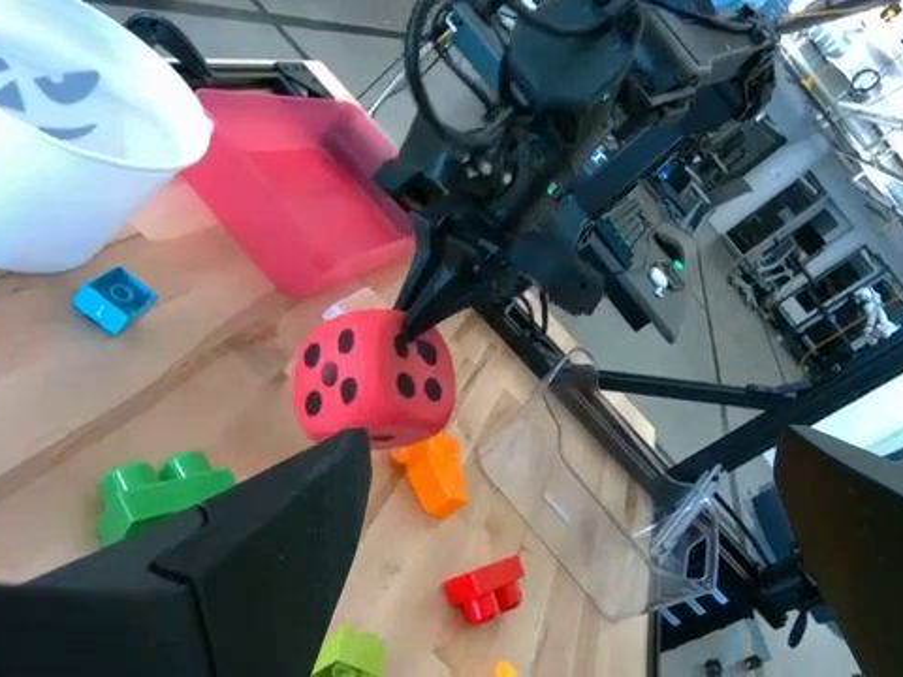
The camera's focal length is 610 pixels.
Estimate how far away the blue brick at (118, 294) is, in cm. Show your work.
True size ≈ 3.7 cm
Edge pixels: (92, 321), (135, 278)
Apparent size = sqrt((135 - 92)^2 + (321 - 278)^2) = 61 px
Distance from the camera = focal length * true size / apparent size = 610 * 3.7 / 61 = 37.0 cm
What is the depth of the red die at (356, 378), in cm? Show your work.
True size ≈ 10.5 cm
Edge pixels: (294, 378), (452, 378)
Apparent size = 452 - 294 = 158 px
Distance from the camera = focal length * true size / apparent size = 610 * 10.5 / 158 = 40.5 cm
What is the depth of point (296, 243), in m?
0.504
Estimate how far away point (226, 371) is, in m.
0.440
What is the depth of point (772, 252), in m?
5.018
